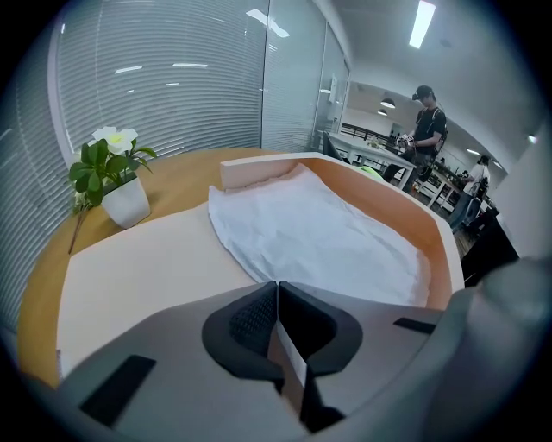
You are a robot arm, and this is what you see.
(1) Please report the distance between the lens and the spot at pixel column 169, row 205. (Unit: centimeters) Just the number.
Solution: 17.8
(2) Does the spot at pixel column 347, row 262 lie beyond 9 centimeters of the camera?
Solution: yep
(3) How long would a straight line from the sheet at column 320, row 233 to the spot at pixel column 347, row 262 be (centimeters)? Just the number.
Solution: 4.1
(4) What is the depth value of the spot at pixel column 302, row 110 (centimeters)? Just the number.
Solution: 118.8
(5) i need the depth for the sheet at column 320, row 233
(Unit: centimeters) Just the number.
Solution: 13.3
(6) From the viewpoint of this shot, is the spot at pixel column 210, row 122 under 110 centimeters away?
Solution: yep
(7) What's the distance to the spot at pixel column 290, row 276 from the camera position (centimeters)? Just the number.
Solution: 10.9
